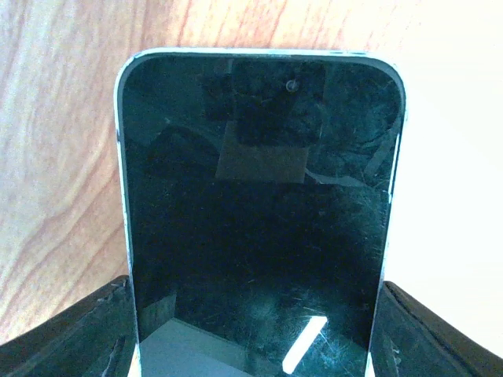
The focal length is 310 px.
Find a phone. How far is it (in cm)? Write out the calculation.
Location: (259, 153)
Opposite edges: (124, 212), (389, 212)
Size in the image = 389 - 124 = 265 px
Physical size ≈ 7.2 cm
Depth = focal length × physical size / size in the image = 310 × 7.2 / 265 = 8.4 cm
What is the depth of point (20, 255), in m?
0.095
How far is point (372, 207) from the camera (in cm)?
8.2
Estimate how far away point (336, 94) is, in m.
0.076
